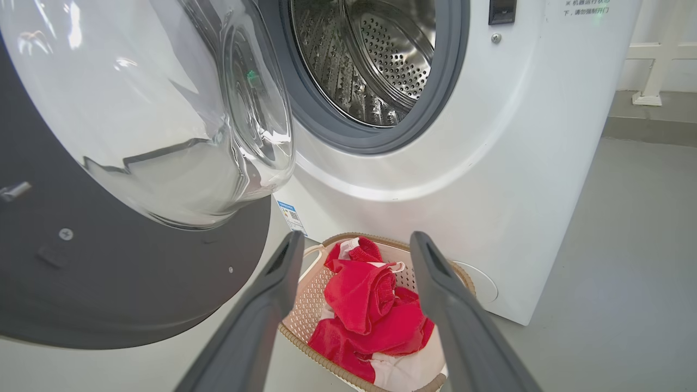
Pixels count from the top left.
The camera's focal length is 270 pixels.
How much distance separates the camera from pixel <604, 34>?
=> Somewhere near 7.7 in.
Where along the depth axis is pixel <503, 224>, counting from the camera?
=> Roughly 14.2 in from the viewpoint.
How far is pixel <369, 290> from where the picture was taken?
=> Maybe 16.0 in.
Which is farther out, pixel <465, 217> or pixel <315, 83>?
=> Pixel <315, 83> is the farther one.
